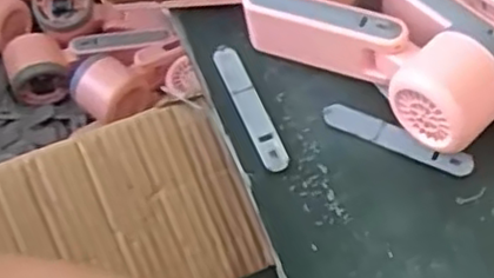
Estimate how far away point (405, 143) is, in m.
0.463
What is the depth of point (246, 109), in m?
0.467
